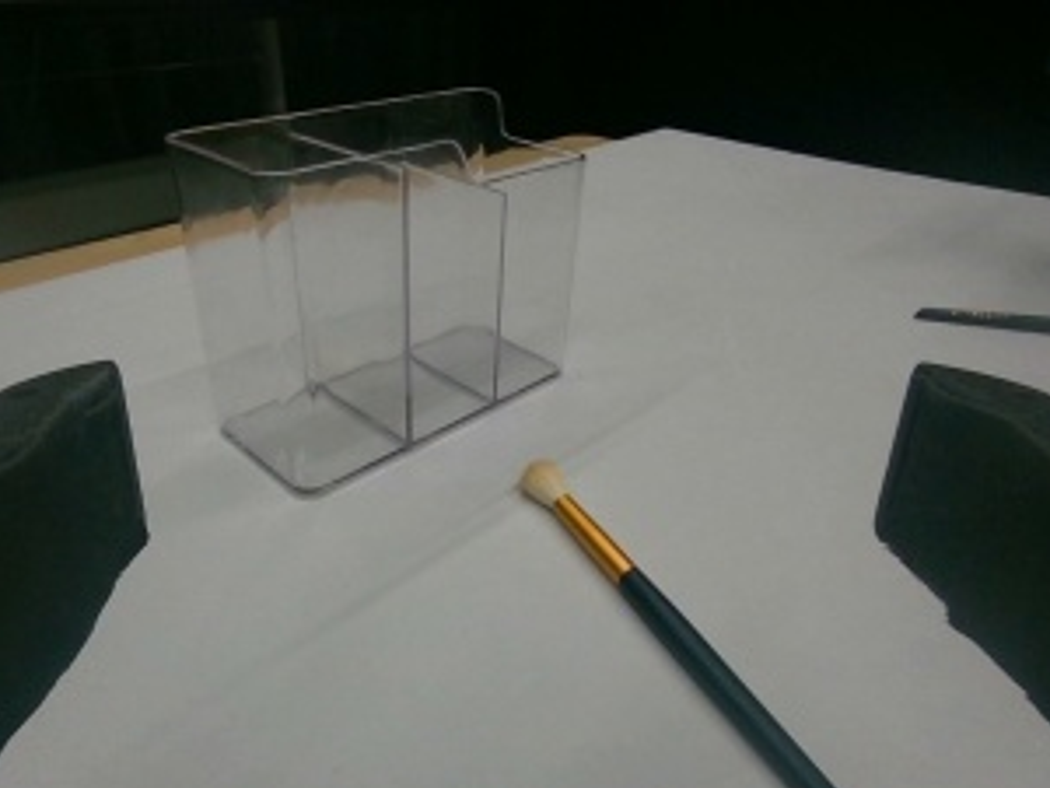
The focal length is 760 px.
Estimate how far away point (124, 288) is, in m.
0.381
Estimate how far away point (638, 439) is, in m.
0.268
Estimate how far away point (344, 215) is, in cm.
20.3
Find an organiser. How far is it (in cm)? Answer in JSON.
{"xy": [379, 218], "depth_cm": 21.1}
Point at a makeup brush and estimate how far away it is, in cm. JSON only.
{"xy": [544, 481], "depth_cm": 23.6}
